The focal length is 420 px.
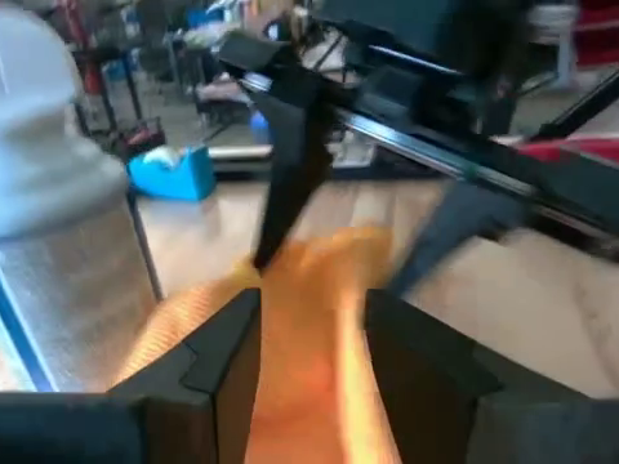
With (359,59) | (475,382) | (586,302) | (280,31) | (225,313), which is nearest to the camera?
(475,382)

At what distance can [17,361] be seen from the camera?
139 millimetres

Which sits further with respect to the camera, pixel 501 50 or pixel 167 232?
pixel 167 232

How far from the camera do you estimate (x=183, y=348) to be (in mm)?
70

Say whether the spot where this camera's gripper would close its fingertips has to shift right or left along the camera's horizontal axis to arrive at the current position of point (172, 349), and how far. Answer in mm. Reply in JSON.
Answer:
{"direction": "left", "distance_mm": 24}

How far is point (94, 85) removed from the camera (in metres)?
3.737

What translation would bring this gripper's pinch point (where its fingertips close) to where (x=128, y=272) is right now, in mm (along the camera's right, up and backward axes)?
(-67, 5, -39)

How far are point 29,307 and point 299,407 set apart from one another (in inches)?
4.47

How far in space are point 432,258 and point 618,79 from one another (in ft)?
1.412

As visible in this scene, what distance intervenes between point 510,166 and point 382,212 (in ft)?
1.011

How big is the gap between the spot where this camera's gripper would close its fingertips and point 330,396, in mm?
92

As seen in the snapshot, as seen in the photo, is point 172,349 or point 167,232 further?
point 167,232

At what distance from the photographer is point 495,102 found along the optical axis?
16.8 centimetres

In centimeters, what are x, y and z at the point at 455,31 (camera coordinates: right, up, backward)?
(4.2, 5.8, -12.4)

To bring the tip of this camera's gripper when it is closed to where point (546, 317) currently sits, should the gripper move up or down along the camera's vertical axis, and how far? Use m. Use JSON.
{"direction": "down", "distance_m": 0.039}

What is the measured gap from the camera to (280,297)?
7.66 inches

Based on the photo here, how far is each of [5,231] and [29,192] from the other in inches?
0.53

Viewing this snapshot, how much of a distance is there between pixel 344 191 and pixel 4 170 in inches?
17.11

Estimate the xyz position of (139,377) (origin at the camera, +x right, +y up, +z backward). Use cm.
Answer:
(-2.5, -2.2, -6.0)

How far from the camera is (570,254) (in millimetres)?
367

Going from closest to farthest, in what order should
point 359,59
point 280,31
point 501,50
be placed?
point 501,50, point 359,59, point 280,31

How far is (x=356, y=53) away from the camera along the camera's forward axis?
173 millimetres

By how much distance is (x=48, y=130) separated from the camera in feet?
0.421

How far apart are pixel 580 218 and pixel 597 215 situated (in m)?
0.012

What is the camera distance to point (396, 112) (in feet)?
0.568

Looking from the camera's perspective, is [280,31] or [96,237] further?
[280,31]

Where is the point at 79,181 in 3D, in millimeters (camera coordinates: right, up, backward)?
(-76, 17, -131)
